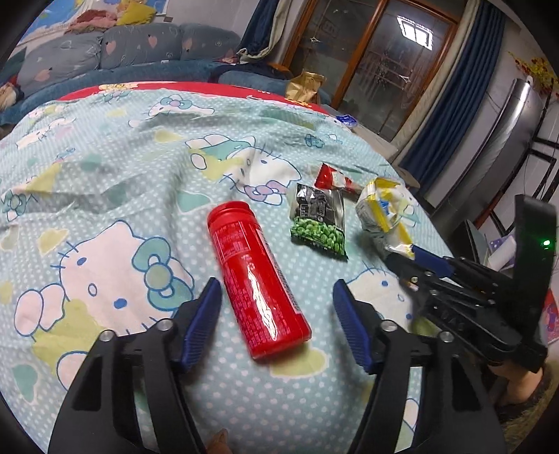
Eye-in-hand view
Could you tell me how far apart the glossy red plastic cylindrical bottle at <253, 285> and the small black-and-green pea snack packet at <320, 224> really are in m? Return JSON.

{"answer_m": 0.083}

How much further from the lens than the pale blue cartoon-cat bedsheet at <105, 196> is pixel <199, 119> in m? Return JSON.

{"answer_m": 0.100}

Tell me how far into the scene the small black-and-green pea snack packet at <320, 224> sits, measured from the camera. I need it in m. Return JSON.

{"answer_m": 0.163}

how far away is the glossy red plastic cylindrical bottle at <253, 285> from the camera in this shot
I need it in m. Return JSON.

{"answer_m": 0.100}

